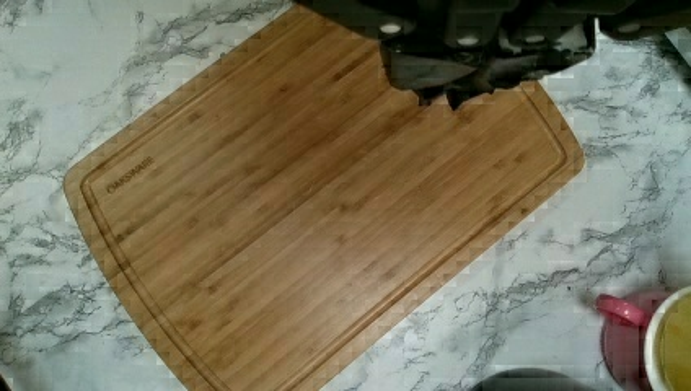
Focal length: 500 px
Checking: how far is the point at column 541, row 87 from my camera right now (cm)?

about 47.7 centimetres

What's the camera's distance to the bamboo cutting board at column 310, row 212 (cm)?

about 45.2 centimetres

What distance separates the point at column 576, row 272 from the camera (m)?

about 0.454 metres

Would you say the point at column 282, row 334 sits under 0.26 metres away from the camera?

no

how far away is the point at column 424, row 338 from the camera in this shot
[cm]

about 44.1 centimetres

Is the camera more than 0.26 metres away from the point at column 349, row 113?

yes

